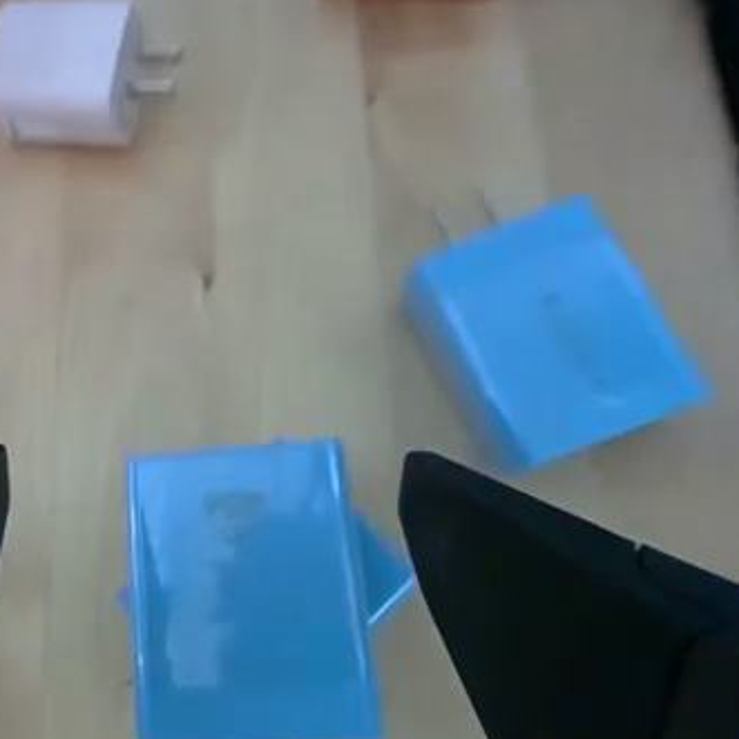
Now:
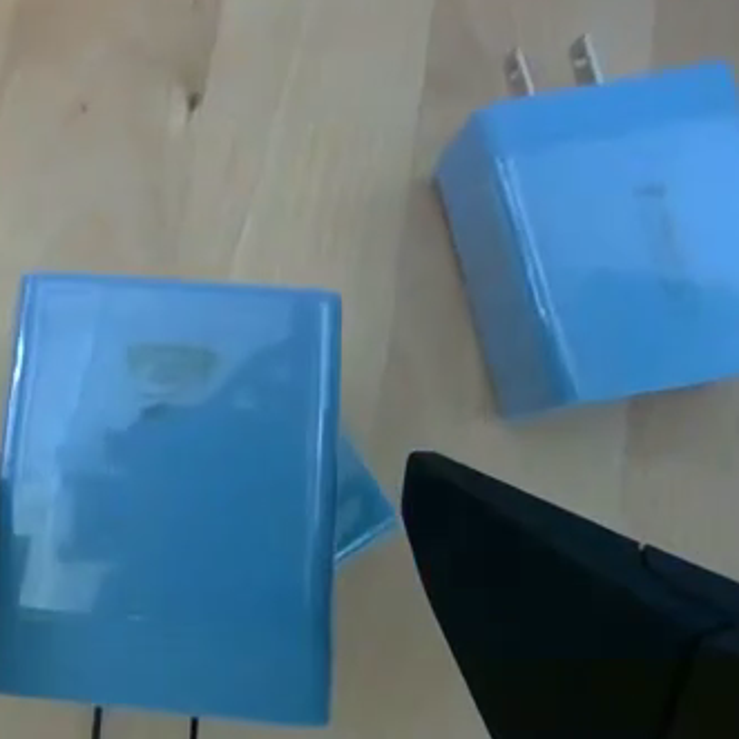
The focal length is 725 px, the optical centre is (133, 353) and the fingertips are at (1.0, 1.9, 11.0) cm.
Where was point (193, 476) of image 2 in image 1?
[260, 577]
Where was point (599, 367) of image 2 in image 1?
[543, 434]
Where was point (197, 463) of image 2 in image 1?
[261, 568]
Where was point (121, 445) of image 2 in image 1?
[210, 569]
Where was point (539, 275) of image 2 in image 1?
[483, 377]
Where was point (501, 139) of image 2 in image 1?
[438, 282]
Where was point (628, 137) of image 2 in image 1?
[528, 263]
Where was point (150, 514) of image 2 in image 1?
[238, 609]
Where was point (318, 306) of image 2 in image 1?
[326, 452]
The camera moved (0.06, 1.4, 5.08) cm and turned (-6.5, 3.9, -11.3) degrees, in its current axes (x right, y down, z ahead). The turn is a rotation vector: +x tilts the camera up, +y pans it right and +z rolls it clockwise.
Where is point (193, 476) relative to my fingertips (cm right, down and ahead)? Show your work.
Match in image 1: (260, 577)
Lens distortion: small, but the point shifts too little to triangulate reliably
Depth by eye ~ 9.2 cm
Right of the camera = (x - centre x) * depth / focal length = (193 - 133) * 9.2 / 725 = 0.8 cm
Down from the camera = (y - centre y) * depth / focal length = (476 - 353) * 9.2 / 725 = 1.6 cm
From the fingertips = (right, down, depth) - fingertips = (0.8, 1.6, 9.2) - (1.0, 1.9, 11.0) = (-0.2, -0.3, -1.8) cm
Between the fingers? yes
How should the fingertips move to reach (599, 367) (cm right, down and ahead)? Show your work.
Match in image 1: (543, 434)
Lens distortion: small
Corrected for the turn = (543, 434) rotated by (6.5, -3.9, 11.3) degrees = (462, 421)
Shift in x = 462 - 599 = -137 px
Pixels from centre = 462 - 133 = 329 px
Depth = (focal length * move right - pixels from centre * move ahead) / shift = (725 * 0.06 - 329 * 5.08) / (-137) = (43.5 - 1671.32) / (-137) = -1627.82 / (-137) = 11.9 cm
Right of the camera = (x - centre x) * depth / focal length = (599 - 133) * 11.9 / 725 = 7.6 cm
Down from the camera = (y - centre y) * depth / focal length = (367 - 353) * 11.9 / 725 = 0.2 cm
From the fingertips = (right, down, depth) - fingertips = (7.6, 0.2, 11.9) - (1.0, 1.9, 11.0) = (6.6, -1.7, 0.9) cm
Between the fingers? no
